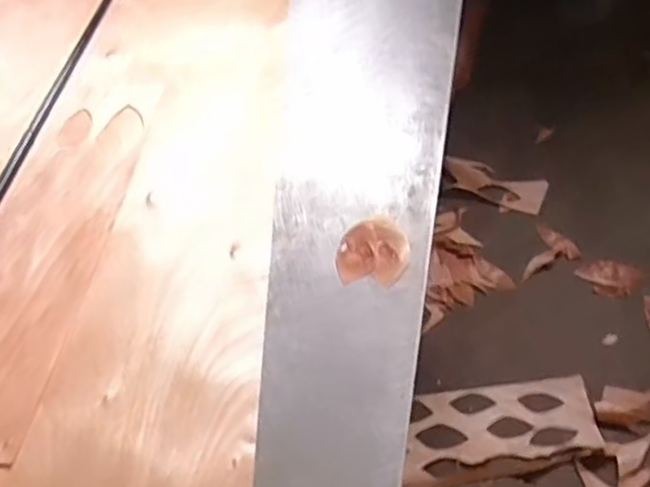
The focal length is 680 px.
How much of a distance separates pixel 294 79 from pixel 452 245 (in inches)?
35.21

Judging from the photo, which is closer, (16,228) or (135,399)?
(135,399)

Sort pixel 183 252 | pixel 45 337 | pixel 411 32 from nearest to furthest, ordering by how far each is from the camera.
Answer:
pixel 45 337 < pixel 183 252 < pixel 411 32

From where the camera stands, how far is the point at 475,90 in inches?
87.21

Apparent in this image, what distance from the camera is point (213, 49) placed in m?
1.124

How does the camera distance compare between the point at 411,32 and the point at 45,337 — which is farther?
the point at 411,32

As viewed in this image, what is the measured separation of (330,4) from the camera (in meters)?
1.211

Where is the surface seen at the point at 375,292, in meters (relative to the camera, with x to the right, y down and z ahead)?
(0.062, 0.059, 0.832)

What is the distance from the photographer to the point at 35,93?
3.524 feet

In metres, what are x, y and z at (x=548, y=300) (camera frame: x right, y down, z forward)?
(0.572, 0.147, 1.712)

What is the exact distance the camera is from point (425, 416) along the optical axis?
5.007ft

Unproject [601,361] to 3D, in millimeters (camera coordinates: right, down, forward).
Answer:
(675, 289, 1622)

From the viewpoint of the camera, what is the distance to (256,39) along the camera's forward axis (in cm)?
114.1

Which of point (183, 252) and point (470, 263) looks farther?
point (470, 263)

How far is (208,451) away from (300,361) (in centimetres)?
13.8

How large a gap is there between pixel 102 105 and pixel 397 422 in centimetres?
65.8

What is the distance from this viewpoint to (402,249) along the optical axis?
2.853 ft

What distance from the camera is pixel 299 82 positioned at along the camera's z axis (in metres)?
1.067

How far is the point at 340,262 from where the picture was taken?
0.854m

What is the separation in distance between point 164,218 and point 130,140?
160 millimetres

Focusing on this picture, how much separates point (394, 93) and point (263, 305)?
0.445 metres

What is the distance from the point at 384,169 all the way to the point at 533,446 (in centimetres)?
79.0

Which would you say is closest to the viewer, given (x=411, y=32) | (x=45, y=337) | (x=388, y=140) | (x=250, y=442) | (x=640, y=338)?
(x=250, y=442)
